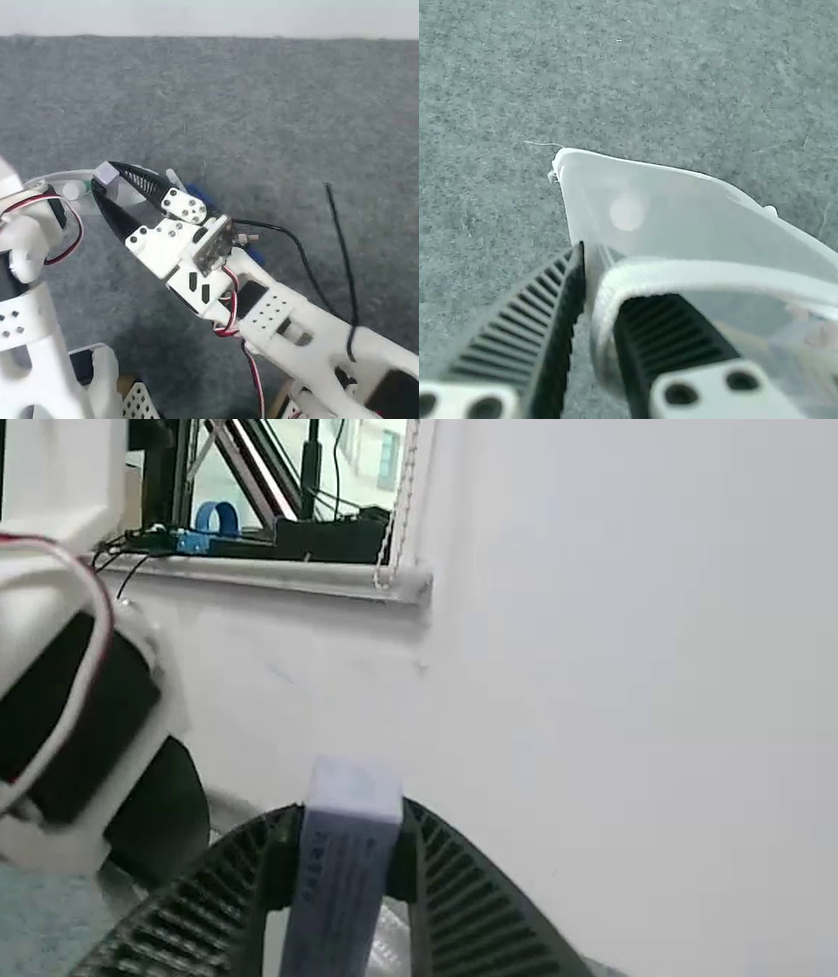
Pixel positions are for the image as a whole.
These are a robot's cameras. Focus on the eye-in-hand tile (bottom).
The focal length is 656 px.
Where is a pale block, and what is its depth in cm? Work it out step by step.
Pixel: (335, 888)
Opposite edges: (294, 894), (379, 908)
Apparent span = √((379 - 294)² + (908 - 894)²) = 86 px
Real span ≈ 1.6 cm
Depth = focal length × real span / apparent span = 656 × 1.6 / 86 = 12.2 cm
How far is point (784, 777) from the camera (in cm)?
39.3
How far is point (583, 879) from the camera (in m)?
0.49
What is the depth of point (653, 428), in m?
0.46
